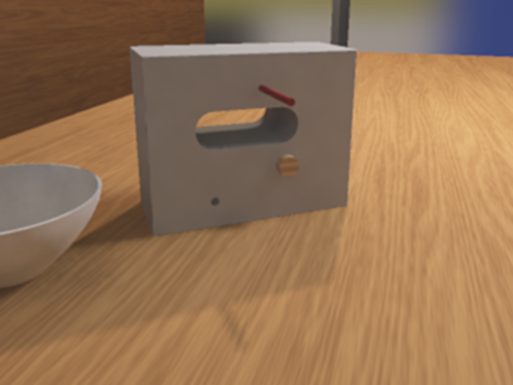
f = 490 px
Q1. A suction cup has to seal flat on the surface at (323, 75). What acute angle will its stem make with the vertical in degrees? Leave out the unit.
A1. 90

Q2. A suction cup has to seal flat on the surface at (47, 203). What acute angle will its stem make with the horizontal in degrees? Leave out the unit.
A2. 38

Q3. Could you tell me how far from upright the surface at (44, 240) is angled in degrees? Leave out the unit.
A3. 27

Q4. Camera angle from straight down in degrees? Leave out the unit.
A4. 68

